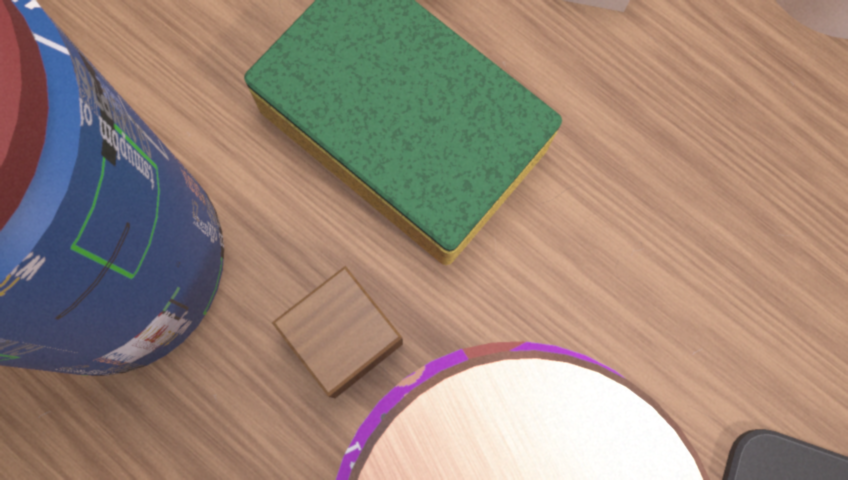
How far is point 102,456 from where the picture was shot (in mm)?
275

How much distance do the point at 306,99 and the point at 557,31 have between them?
0.103 meters

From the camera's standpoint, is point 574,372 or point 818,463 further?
point 818,463

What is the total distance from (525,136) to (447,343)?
0.075m

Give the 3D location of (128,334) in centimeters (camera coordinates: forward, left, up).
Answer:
(23.0, 8.2, -2.6)

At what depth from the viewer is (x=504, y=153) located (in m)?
0.266

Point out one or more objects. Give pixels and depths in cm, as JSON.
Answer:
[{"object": "cube", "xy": [338, 333], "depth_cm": 25.6}]

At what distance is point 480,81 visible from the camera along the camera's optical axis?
0.271 metres

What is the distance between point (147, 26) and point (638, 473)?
0.782ft

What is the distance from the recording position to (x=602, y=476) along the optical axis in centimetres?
16.6

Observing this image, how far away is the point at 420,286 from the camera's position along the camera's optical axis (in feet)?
0.947

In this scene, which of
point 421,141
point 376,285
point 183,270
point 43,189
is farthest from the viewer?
point 376,285

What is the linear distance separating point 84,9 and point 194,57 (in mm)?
46

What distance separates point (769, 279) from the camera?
0.292 meters

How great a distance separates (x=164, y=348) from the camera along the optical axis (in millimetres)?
267

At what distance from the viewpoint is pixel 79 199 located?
6.38 inches

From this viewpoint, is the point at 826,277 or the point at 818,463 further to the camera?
the point at 826,277

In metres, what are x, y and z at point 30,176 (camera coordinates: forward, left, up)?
(0.148, 0.071, 0.011)
